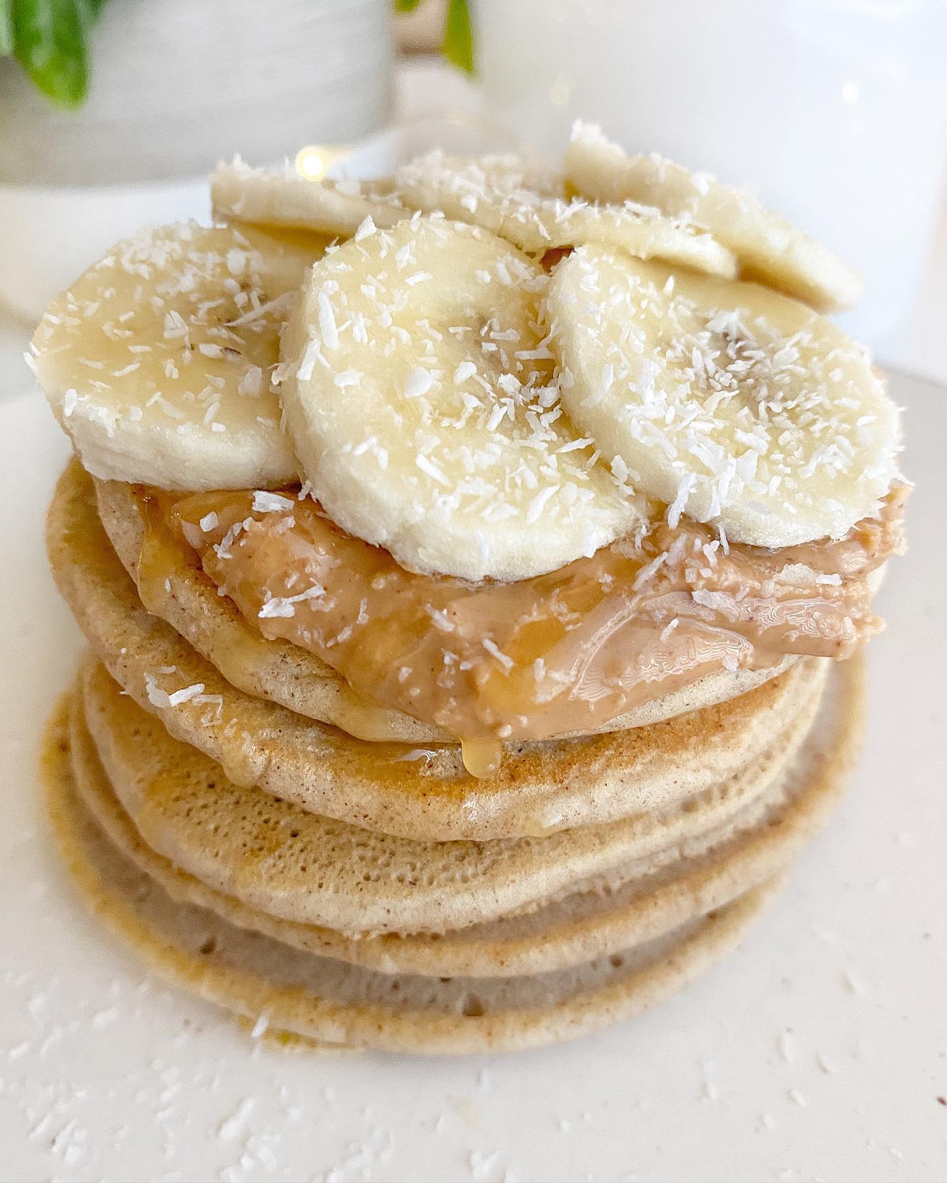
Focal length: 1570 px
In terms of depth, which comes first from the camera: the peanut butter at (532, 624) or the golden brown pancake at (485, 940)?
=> The peanut butter.
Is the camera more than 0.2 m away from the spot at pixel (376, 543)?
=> No.
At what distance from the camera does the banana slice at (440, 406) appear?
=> 0.15 m.
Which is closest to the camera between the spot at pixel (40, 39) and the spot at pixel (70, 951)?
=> The spot at pixel (70, 951).
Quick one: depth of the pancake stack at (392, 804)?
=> 0.15 m.
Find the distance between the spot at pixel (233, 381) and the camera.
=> 0.15 m.
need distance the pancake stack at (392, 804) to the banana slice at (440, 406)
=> 0.04 m.
